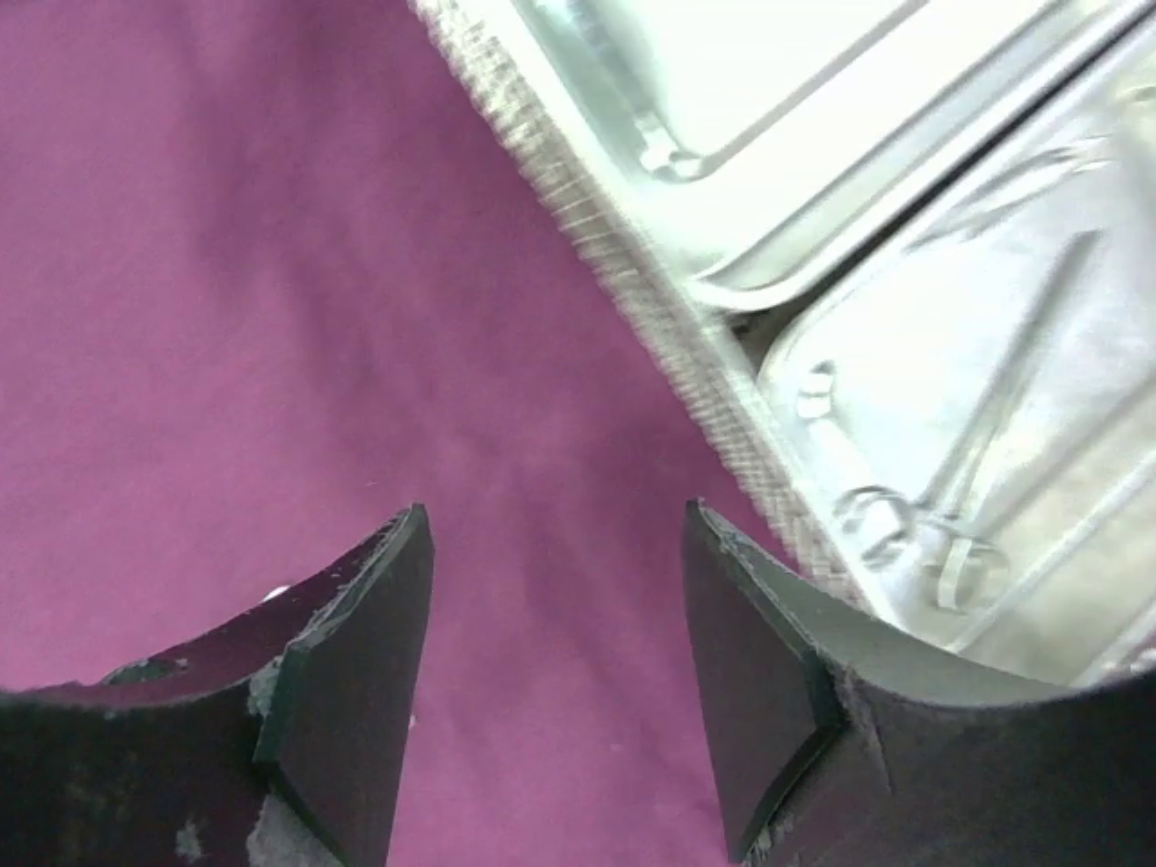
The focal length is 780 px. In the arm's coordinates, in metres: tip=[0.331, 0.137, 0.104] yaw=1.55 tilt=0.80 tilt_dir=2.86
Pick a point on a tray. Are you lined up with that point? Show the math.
Tray: at (1081, 311)
Where the gripper would land if lowered straight down: (481, 455)
Gap right in the picture ≈ 0.214 m
Gap up in the picture ≈ 0.046 m
Picture right, in the arm's axes = (cos(yaw), sin(yaw)) = (cos(1.55), sin(1.55)) = (0.021, 1.000)
Picture up, in the arm's axes = (-sin(yaw), cos(yaw)) = (-1.000, 0.021)
Move = gap right × picture right + gap up × picture up = 0.214 × (0.021, 1.000) + 0.046 × (-1.000, 0.021) = (-0.042, 0.215) m
Target = tip + move = (0.331, 0.137) + (-0.042, 0.215) = (0.289, 0.352) m
Distance to move = √((-0.042)² + 0.215²) = 0.219 m
Lined up (within 0.02 m)? 0.219 ≥ 0.02, so no
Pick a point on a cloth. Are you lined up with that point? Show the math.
Cloth: at (208, 315)
Where the gripper would land if lowered straight down: (481, 455)
Gap right in the picture ≈ -0.075 m
Gap up in the picture ≈ 0.042 m
Picture right, in the arm's axes = (cos(yaw), sin(yaw)) = (cos(1.55), sin(1.55)) = (0.021, 1.000)
Picture up, in the arm's axes = (-sin(yaw), cos(yaw)) = (-1.000, 0.021)
Move = gap right × picture right + gap up × picture up = -0.075 × (0.021, 1.000) + 0.042 × (-1.000, 0.021) = (-0.044, -0.074) m
Target = tip + move = (0.331, 0.137) + (-0.044, -0.074) = (0.287, 0.063) m
Distance to move = √((-0.044)² + (-0.074)²) = 0.086 m
Lined up (within 0.02 m)? 0.086 ≥ 0.02, so no
